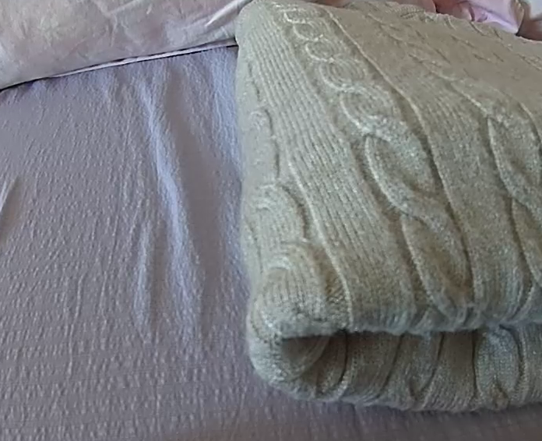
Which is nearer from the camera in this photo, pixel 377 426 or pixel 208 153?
pixel 377 426

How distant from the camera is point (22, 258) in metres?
0.166

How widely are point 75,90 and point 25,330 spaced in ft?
0.561

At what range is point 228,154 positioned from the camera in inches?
8.04

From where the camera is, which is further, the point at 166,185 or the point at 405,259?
the point at 166,185

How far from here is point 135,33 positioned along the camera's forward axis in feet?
0.908

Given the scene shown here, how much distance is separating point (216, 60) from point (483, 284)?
226 mm

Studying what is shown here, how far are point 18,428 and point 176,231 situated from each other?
0.266 feet

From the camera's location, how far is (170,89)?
257 millimetres

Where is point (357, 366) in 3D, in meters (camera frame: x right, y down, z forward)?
(0.018, 0.031, 0.105)

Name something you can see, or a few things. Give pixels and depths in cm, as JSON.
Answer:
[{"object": "lilac sheet", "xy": [55, 305], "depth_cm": 14.8}]

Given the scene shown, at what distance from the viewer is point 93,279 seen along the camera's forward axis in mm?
156

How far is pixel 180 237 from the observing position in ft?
0.551

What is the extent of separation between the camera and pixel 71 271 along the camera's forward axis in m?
0.159

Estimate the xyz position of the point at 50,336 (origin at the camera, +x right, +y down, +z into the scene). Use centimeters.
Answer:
(-6.6, 3.2, 13.9)

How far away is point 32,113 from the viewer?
0.838 ft

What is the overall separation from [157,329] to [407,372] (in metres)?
0.070

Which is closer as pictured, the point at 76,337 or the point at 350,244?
the point at 350,244
